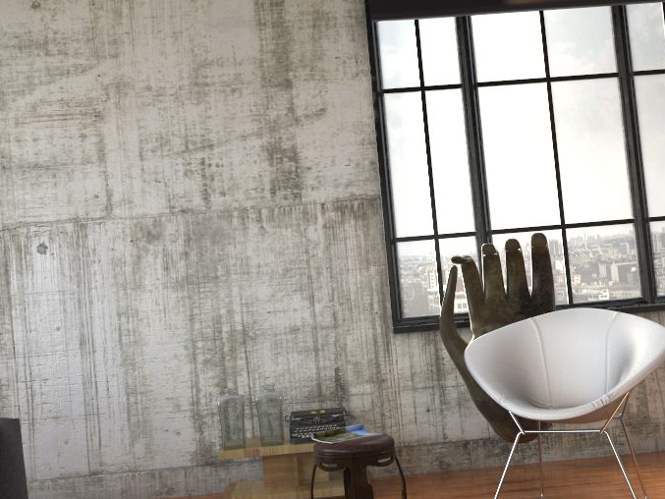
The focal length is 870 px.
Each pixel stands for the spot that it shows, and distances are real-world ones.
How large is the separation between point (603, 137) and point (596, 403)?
265 cm

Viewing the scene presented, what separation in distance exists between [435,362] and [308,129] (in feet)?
5.88

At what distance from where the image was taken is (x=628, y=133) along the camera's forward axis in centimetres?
608

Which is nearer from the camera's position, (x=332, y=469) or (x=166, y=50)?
(x=332, y=469)

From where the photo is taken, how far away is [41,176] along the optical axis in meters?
5.81

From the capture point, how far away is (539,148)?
19.9 ft

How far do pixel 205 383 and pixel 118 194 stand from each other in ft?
4.54

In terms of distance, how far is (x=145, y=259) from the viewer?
19.0 feet

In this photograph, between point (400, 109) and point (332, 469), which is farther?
point (400, 109)

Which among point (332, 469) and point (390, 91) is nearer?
point (332, 469)

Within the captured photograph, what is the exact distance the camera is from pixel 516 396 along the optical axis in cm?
436

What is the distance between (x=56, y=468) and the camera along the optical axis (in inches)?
224

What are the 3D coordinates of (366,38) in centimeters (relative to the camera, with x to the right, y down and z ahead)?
(24, -144, 596)

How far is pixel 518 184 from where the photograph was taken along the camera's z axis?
6035mm

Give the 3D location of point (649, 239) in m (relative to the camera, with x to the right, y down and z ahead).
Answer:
(2.20, -0.07, 6.03)

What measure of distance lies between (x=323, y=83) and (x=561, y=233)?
1.94 m

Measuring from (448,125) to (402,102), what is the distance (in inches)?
14.1

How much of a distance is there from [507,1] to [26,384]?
4.09m

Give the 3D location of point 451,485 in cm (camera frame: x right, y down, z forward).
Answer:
(73, 145, 533)

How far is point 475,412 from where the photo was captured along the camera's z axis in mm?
5814

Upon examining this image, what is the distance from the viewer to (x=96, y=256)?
5.78 m
